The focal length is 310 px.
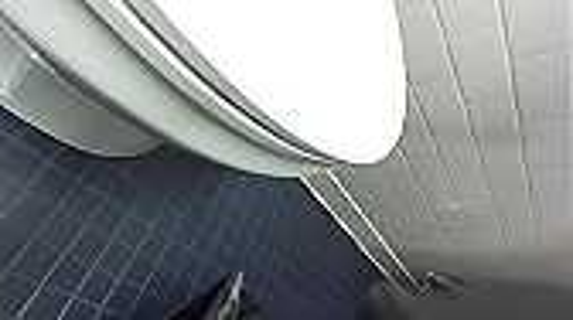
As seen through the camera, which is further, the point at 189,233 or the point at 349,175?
the point at 349,175

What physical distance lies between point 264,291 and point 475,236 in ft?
2.089

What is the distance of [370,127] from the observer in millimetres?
299

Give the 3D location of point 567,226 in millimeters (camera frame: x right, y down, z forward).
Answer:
(690, 140, 732)

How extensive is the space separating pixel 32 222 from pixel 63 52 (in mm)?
412

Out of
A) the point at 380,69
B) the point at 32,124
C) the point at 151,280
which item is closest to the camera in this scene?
the point at 380,69

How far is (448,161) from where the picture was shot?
70.7 centimetres

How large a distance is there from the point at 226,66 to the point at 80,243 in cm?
48.4

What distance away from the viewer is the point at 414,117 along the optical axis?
0.644 metres

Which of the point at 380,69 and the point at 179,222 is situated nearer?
the point at 380,69

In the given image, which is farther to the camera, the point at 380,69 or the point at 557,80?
the point at 557,80

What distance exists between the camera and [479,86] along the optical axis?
0.542 meters

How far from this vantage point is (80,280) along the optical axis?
1.618 feet

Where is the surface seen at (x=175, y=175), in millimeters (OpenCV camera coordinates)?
(-224, 14, 643)

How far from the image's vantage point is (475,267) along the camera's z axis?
40.40 inches

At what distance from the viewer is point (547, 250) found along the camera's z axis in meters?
0.827

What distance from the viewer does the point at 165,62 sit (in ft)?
0.531

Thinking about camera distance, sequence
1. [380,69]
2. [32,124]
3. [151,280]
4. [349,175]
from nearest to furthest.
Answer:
1. [380,69]
2. [32,124]
3. [151,280]
4. [349,175]

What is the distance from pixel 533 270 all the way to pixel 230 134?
1.116m

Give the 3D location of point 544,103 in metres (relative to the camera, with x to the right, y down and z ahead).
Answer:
(0.453, -0.112, 0.524)

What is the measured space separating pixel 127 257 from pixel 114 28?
1.633 feet

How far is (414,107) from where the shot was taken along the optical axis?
625mm

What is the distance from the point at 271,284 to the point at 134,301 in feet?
1.194
